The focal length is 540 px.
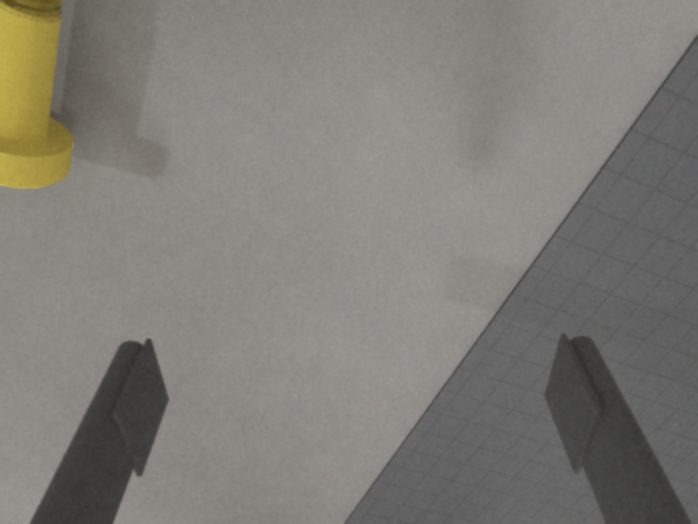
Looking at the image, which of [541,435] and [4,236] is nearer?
[4,236]

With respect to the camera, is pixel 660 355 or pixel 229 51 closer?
pixel 229 51

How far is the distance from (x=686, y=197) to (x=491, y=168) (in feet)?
0.180

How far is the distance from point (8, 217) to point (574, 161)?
0.154 m

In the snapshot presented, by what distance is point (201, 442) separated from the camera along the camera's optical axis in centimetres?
20.5

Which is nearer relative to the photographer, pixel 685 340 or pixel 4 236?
pixel 4 236

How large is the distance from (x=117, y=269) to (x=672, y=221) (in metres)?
0.160

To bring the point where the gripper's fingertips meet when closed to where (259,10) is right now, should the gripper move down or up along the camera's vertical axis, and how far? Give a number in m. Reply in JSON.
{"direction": "up", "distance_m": 0.076}

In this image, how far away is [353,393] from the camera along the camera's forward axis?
19.1 cm

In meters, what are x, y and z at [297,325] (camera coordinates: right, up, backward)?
(-0.016, -0.020, -0.173)

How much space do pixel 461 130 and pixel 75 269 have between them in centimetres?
11.7

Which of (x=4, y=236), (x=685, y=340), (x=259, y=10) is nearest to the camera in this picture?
(x=259, y=10)

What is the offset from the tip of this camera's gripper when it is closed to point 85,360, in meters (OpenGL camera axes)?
(-0.089, -0.013, -0.078)

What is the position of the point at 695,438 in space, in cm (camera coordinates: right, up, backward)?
(13.1, -6.7, -20.6)

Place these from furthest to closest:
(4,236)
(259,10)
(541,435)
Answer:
(541,435)
(4,236)
(259,10)

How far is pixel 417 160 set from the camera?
142mm

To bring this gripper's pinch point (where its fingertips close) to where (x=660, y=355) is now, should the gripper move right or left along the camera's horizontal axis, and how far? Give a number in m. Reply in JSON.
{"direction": "right", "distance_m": 0.103}

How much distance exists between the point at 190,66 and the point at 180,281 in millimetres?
64

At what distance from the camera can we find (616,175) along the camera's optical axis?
0.144 metres

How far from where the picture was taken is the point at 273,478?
0.714 feet

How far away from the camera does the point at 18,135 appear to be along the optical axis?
0.393 ft

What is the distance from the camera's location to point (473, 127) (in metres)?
0.138

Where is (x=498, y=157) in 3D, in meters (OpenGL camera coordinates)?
(0.039, 0.027, -0.142)

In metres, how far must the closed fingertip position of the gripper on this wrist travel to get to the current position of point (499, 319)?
0.084

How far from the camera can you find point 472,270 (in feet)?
0.533

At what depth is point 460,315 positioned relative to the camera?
172 mm

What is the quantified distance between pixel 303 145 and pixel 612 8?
7.8 centimetres
